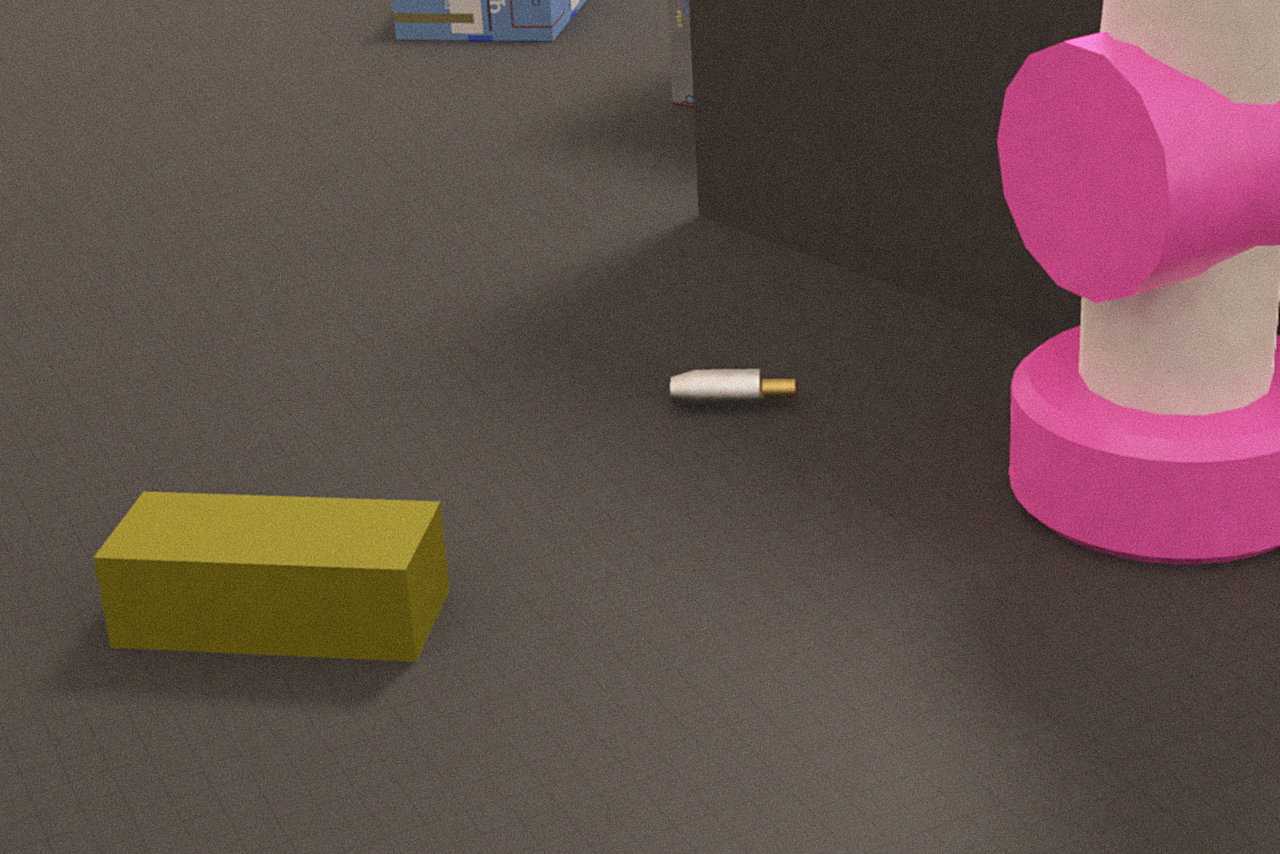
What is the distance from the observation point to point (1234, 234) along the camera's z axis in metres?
0.516

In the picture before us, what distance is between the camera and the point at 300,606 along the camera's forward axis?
1.727ft

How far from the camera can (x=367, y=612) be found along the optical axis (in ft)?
1.719

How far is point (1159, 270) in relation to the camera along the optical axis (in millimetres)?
512

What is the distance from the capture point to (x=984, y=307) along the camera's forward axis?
686mm

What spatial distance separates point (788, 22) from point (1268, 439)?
0.805 feet

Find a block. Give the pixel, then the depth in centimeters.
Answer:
(275, 575), 52.4 centimeters

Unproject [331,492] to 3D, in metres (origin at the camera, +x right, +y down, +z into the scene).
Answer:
(-0.085, 0.018, 0.608)

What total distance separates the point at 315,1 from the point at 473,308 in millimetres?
395

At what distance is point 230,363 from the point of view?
2.261 ft

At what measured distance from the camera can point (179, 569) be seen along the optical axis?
20.77 inches

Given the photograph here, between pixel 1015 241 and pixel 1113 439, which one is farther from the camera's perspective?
pixel 1015 241

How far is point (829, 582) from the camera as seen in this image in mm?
551

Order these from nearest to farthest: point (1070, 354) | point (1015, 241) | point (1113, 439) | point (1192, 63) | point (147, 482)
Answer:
point (1192, 63), point (1113, 439), point (1070, 354), point (147, 482), point (1015, 241)

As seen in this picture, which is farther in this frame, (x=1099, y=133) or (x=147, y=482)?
(x=147, y=482)

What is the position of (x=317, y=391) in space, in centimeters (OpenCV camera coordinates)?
(-9.8, -1.1, 66.7)

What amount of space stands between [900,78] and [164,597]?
0.288 meters

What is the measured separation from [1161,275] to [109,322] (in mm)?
362
